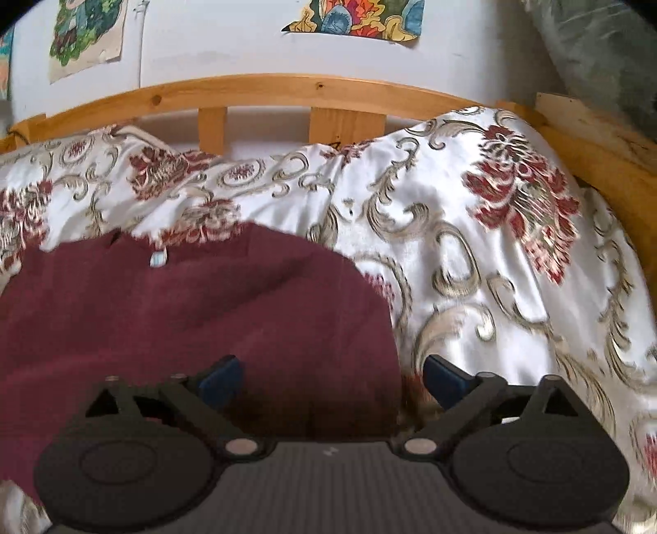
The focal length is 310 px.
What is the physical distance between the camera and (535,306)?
0.198 metres

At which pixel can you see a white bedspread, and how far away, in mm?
(513, 287), 211 mm

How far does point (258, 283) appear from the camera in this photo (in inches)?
9.07

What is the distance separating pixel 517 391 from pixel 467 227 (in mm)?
198

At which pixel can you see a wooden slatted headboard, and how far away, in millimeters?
(287, 90), 394 millimeters

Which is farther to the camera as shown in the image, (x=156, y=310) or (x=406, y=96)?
(x=406, y=96)

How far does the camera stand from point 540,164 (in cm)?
26.3

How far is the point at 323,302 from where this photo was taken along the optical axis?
8.74 inches

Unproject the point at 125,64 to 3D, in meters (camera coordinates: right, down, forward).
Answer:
(-0.418, -0.446, 0.381)

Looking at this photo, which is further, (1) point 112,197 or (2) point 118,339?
(1) point 112,197

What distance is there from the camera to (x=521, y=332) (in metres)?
0.186

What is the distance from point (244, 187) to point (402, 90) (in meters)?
0.279

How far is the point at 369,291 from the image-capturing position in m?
0.234

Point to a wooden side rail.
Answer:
[607,164]

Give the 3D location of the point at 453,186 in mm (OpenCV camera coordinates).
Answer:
(119, -98, 272)

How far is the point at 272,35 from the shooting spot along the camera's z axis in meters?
0.387

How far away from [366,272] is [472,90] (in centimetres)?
44.6

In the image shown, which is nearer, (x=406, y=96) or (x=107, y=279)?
(x=107, y=279)

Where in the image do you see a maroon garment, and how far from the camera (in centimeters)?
[197, 311], 21.6 centimeters

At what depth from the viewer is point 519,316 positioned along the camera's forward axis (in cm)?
19.5

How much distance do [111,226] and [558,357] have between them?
0.511m
